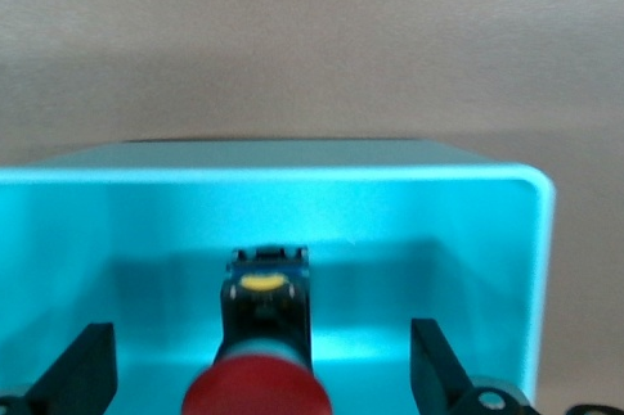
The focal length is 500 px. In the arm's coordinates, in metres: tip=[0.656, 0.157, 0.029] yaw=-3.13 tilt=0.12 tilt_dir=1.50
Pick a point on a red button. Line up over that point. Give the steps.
Red button: pixel (248, 401)
Going straight down, the gripper lands at: (266, 332)
Gap right in the picture ≈ 0.000 m
Gap up in the picture ≈ 0.011 m, after correcting for the viewing angle (in raw pixels, the point is below the landing spot)
Picture right, in the arm's axes = (cos(yaw), sin(yaw)) = (cos(-3.13), sin(-3.13)) = (-1.000, -0.012)
Picture up, in the arm's axes = (-sin(yaw), cos(yaw)) = (0.012, -1.000)
Move = gap right × picture right + gap up × picture up = 0.000 × (-1.000, -0.012) + 0.011 × (0.012, -1.000) = (0.000, -0.011) m
Goal = tip + move = (0.656, 0.157) + (0.000, -0.011) = (0.656, 0.146) m
Length of the move = √(0.000² + (-0.011)²) = 0.011 m
Lined up already (within 0.02 m)? 0.011 < 0.02, so yes
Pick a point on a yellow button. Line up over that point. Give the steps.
Yellow button: pixel (260, 283)
Going straight down, the gripper lands at: (266, 332)
Gap right in the picture ≈ 0.000 m
Gap up in the picture ≈ 0.024 m
Picture right, in the arm's axes = (cos(yaw), sin(yaw)) = (cos(-3.13), sin(-3.13)) = (-1.000, -0.012)
Picture up, in the arm's axes = (-sin(yaw), cos(yaw)) = (0.012, -1.000)
Move = gap right × picture right + gap up × picture up = 0.000 × (-1.000, -0.012) + 0.024 × (0.012, -1.000) = (0.000, -0.024) m
Goal = tip + move = (0.656, 0.157) + (0.000, -0.024) = (0.656, 0.133) m
Length of the move = √(0.000² + (-0.024)²) = 0.024 m
Lined up already (within 0.02 m)? 0.024 ≥ 0.02, so no
